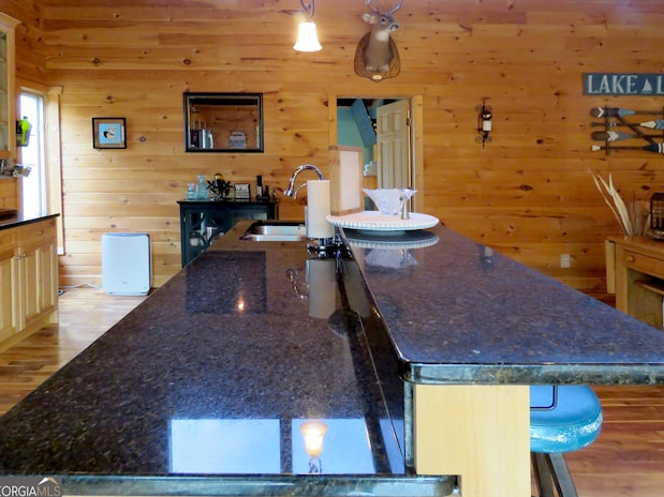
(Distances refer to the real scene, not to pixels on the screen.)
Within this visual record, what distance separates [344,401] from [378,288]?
0.24 meters

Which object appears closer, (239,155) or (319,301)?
(319,301)

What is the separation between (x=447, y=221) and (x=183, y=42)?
3.06 metres

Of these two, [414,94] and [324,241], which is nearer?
[324,241]

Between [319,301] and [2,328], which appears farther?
[2,328]

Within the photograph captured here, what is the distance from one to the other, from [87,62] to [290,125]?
6.53 ft

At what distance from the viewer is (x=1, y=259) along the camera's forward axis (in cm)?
328

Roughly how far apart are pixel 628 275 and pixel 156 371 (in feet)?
11.4

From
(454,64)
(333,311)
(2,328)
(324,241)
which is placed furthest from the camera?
(454,64)

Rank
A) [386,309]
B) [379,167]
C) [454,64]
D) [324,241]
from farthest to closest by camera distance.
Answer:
1. [379,167]
2. [454,64]
3. [324,241]
4. [386,309]

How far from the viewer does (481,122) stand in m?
5.14

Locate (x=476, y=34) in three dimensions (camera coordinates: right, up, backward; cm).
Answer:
(138, 204, -507)

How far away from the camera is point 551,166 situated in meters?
5.22

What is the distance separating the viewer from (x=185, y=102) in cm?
504

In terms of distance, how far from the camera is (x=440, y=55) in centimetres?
507

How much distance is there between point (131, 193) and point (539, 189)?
3.99 meters

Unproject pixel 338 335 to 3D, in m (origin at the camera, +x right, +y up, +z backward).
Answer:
(0.01, -0.18, -1.10)

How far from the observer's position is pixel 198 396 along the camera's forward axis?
2.64 ft

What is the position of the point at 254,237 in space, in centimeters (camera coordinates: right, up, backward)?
(-40, 6, -279)

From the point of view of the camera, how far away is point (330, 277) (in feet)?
5.41

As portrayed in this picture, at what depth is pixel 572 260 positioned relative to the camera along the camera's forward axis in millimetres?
5287

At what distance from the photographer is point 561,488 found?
1.29 m

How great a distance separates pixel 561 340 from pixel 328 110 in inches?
183
